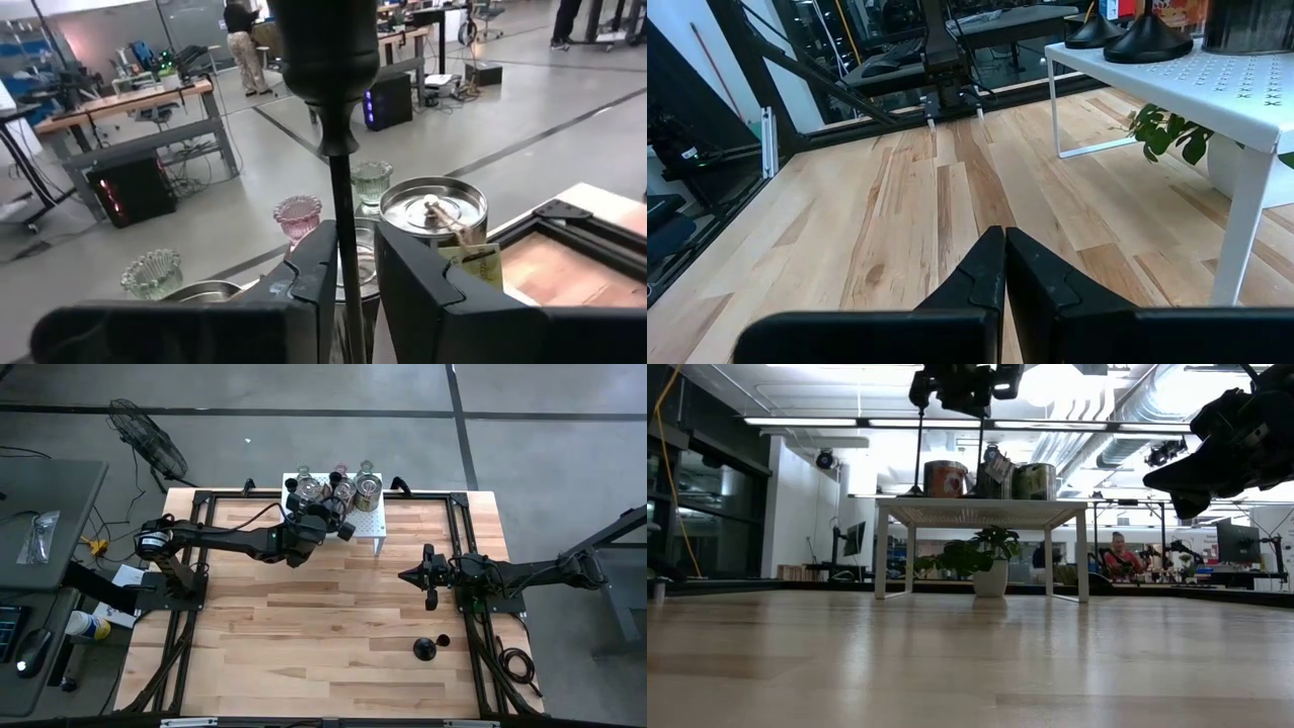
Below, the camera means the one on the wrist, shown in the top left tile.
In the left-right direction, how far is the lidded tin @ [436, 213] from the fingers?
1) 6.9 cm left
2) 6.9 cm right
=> 2)
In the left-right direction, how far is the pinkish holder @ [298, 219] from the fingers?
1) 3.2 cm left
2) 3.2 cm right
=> 1)
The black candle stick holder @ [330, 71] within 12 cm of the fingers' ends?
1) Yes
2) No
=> 1)
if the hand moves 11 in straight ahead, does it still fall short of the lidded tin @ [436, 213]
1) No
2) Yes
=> 1)
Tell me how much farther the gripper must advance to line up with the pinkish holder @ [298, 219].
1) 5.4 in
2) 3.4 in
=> 1)
